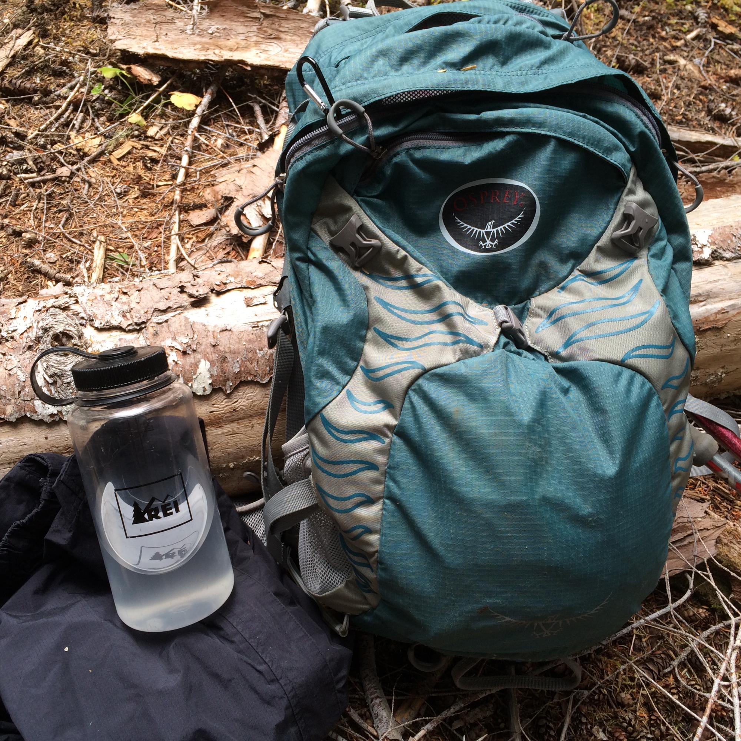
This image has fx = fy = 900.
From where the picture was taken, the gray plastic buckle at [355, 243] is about sixty-four centimetres away.
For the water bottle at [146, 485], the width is nine centimetres.
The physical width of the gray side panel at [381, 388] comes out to ten centimetres.
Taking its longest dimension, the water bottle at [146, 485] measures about twenty-one centimetres.
